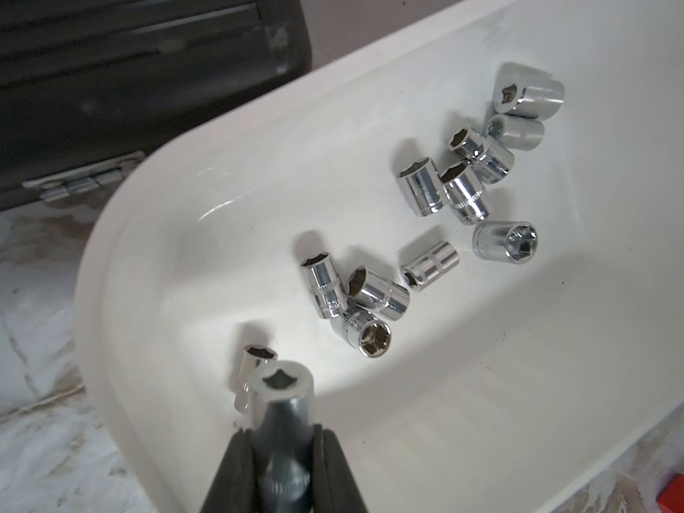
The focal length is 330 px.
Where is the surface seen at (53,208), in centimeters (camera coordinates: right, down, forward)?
(-11.3, -1.8, 11.2)

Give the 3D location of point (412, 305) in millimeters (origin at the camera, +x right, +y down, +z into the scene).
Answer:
(34, 24, 180)

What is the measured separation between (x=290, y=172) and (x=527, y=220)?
134 mm

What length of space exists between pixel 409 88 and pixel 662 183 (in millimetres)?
123

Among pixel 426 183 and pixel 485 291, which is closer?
pixel 426 183

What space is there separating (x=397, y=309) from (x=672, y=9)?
0.14m

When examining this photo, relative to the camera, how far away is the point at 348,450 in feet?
0.56

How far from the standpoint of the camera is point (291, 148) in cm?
13.8

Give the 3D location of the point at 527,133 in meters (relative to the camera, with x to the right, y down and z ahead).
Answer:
(0.087, -0.055, 0.180)

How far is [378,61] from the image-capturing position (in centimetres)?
8.8

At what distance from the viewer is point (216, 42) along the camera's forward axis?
0.248ft

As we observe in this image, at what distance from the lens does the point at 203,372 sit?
0.14 meters

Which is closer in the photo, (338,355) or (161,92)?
(161,92)

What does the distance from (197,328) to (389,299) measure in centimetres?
8.6

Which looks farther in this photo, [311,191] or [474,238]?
[474,238]

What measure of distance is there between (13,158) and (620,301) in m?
0.26

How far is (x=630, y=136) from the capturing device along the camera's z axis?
0.18m

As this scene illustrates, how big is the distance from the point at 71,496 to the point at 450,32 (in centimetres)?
21.4

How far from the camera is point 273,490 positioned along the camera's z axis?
78 millimetres

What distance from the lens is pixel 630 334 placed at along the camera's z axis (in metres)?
0.19

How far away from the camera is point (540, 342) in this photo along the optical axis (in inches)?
7.97

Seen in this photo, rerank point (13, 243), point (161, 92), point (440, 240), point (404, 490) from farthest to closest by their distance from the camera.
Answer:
point (440, 240), point (404, 490), point (13, 243), point (161, 92)

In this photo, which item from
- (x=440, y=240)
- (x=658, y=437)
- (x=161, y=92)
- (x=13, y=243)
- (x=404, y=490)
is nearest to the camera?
(x=161, y=92)
